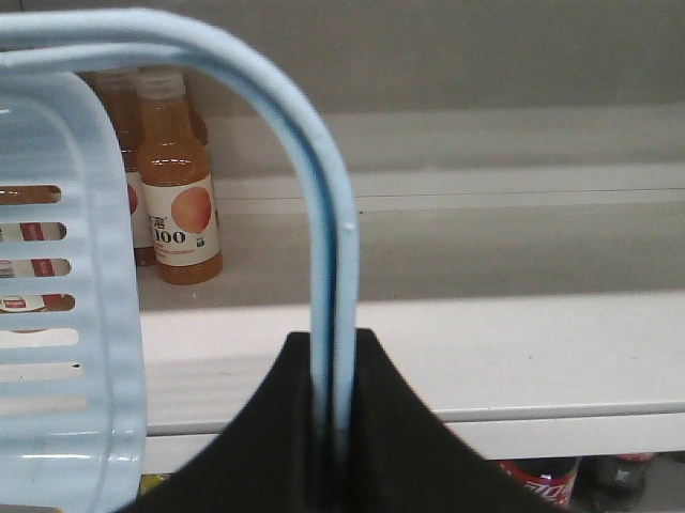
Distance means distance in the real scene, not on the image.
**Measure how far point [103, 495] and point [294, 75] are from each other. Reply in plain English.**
roughly 19.7 inches

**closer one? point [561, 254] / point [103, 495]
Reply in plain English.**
Looks like point [103, 495].

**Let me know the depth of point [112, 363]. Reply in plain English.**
Point [112, 363] sits about 8.4 inches away.

